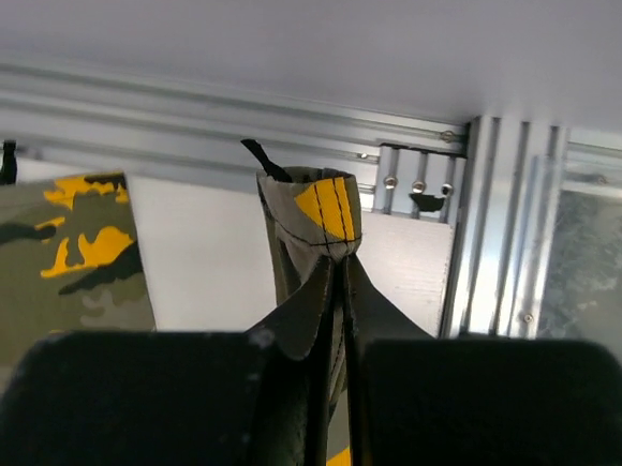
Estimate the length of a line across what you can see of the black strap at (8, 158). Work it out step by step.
True size ≈ 4.1 cm
Opposite edges: (8, 140), (8, 184)
Size in pixels = 184 - 140 = 44 px
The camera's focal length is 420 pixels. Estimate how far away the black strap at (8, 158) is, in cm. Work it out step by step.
Depth = focal length · true size / size in pixels = 420 · 4.1 / 44 = 39.1 cm
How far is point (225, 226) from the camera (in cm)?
39.7
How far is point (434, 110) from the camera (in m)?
0.411
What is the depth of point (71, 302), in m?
0.389
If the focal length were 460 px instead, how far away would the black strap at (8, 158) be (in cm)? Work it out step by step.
Depth = focal length · true size / size in pixels = 460 · 4.1 / 44 = 42.9 cm
